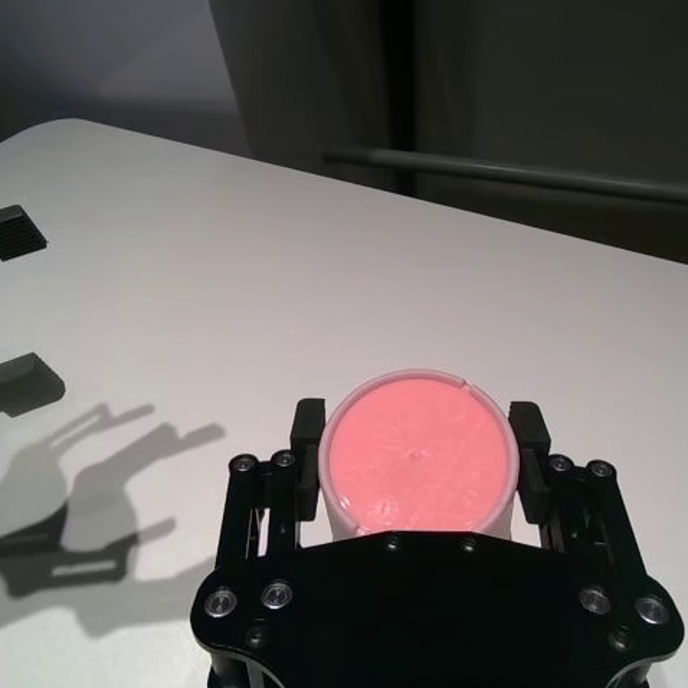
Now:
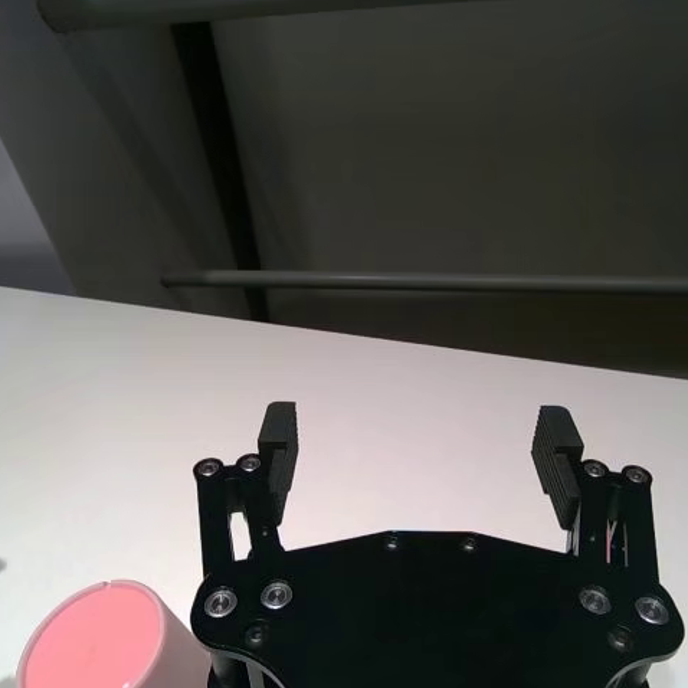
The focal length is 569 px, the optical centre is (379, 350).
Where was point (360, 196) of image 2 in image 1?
[546, 77]
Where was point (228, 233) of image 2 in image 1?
[387, 108]
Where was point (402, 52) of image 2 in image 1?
out of view
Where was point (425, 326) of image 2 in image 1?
[587, 234]
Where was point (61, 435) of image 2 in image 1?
[266, 304]
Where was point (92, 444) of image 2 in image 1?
[299, 318]
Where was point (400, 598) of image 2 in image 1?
on the gripper
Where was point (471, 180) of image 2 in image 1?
[686, 68]
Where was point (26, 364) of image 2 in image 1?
[221, 226]
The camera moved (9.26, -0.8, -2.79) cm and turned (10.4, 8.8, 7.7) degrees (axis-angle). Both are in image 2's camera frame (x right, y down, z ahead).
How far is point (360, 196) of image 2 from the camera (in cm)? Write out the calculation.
Match in image 1: (546, 77)
Lens distortion: small
Corrected for the turn = (546, 77) rotated by (-10.4, -8.8, -7.7) degrees = (419, 188)
Disparity in x = 419 - 360 = 59 px
Pixels from centre = 419 - 379 = 40 px
Depth = (focal length × move right - pixels from centre × move ahead) / disparity = (569 × 9.26 - 40 × (-2.79)) / 59 = (5268.94 - (-111.6)) / 59 = 5380.54 / 59 = 91.2 cm
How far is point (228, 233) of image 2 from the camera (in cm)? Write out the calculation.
Match in image 1: (387, 108)
Lens distortion: small
Corrected for the turn = (387, 108) rotated by (-10.4, -8.8, -7.7) degrees = (277, 227)
Disparity in x = 277 - 228 = 49 px
Pixels from centre = 277 - 379 = -102 px
Depth = (focal length × move right - pixels from centre × move ahead) / disparity = (569 × 9.26 - (-102) × (-2.79)) / 49 = (5268.94 - 284.58) / 49 = 4984.36 / 49 = 101.7 cm
